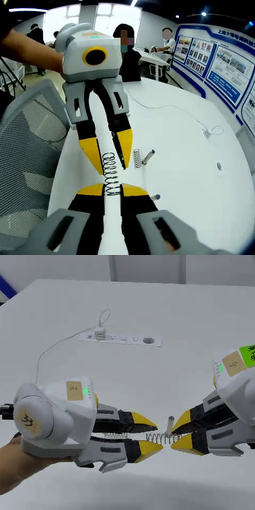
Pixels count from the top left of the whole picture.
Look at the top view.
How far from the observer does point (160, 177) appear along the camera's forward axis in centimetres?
26.9

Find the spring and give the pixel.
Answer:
[110,172]

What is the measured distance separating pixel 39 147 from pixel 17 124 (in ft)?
0.322

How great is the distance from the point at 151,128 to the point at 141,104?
5.64 inches

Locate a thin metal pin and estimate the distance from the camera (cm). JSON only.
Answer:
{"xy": [148, 157], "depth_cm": 26.1}

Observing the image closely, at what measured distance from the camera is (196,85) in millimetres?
2527

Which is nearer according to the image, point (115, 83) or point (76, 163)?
point (115, 83)

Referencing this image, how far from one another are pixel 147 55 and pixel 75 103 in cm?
251.2

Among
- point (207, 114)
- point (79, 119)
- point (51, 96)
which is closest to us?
point (79, 119)

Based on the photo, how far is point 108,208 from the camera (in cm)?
19.0

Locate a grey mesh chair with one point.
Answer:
(21,160)

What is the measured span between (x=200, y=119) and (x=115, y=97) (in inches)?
23.74

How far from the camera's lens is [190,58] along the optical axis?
2.599m

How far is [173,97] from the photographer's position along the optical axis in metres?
0.638

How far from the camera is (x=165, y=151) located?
0.336m

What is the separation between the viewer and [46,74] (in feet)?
7.353

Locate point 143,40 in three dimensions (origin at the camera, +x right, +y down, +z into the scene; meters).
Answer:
(0.747, -3.350, 3.355)

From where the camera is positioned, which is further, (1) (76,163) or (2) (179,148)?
(2) (179,148)

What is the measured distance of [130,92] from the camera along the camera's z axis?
0.548 metres

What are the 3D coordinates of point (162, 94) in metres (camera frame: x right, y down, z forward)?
(0.216, -0.199, 0.634)
